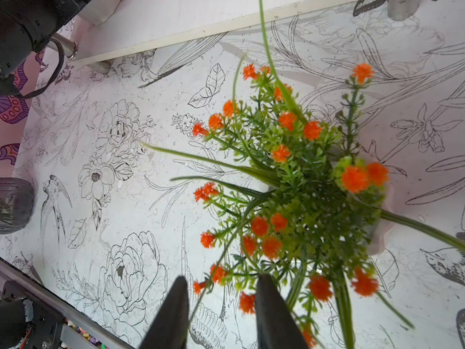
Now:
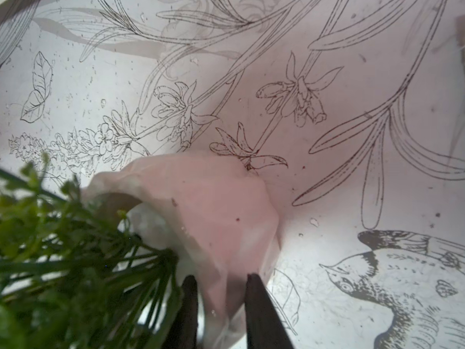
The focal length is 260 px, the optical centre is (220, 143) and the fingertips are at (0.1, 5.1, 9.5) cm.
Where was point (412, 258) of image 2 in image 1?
out of view
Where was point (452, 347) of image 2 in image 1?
out of view
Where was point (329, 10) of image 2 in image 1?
[458, 83]
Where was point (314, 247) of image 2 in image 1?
[418, 236]
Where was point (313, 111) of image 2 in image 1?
[434, 144]
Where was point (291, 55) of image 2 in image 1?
[423, 105]
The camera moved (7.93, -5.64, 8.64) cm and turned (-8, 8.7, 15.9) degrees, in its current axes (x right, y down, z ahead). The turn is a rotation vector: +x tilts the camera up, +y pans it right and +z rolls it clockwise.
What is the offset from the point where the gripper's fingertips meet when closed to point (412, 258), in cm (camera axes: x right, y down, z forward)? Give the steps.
Same point in image 1: out of view, so can't triangulate
Estimated depth ~ 12.5 cm
Right of the camera ~ 9.3 cm
Down from the camera ~ 5.2 cm
From the fingertips = (right, down, depth) - fingertips = (9.3, 5.2, 12.5) - (0.1, 5.1, 9.5) = (9.2, 0.1, 3.0) cm
Between the fingers? no
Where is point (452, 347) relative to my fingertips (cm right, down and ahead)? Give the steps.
Same point in image 1: out of view, so can't triangulate
Estimated depth ~ 11.9 cm
Right of the camera ~ 10.7 cm
Down from the camera ~ 8.7 cm
From the fingertips = (right, down, depth) - fingertips = (10.7, 8.7, 11.9) - (0.1, 5.1, 9.5) = (10.6, 3.6, 2.4) cm
Between the fingers? no
